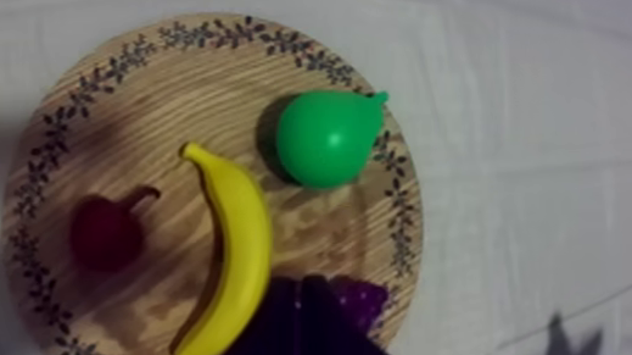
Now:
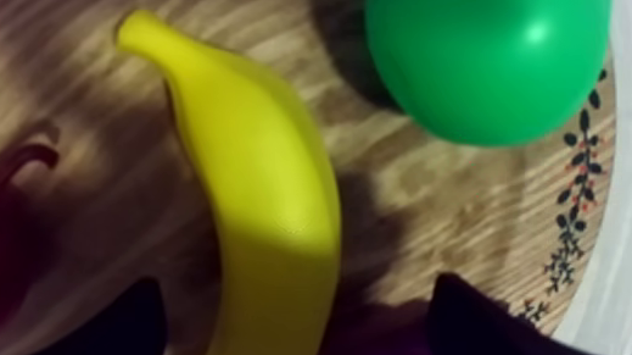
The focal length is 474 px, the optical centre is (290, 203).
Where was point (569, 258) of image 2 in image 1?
[405, 257]
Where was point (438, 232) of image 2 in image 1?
[324, 242]
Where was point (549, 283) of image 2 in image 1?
[396, 272]
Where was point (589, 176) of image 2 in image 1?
[406, 211]
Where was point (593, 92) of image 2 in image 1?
[398, 168]
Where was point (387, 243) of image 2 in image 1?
[298, 247]
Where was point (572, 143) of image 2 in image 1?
[391, 195]
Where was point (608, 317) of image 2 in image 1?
[461, 308]
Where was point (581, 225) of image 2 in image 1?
[408, 238]
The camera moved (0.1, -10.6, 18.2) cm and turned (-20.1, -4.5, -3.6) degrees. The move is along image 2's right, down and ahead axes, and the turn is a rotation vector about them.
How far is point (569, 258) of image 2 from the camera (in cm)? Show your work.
Same point in image 1: (405, 257)
Lens distortion: too large to triangulate
Estimated depth ≈ 18.5 cm
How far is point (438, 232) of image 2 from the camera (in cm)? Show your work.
Same point in image 1: (324, 242)
Lens distortion: too large to triangulate
Estimated depth ≈ 17.3 cm
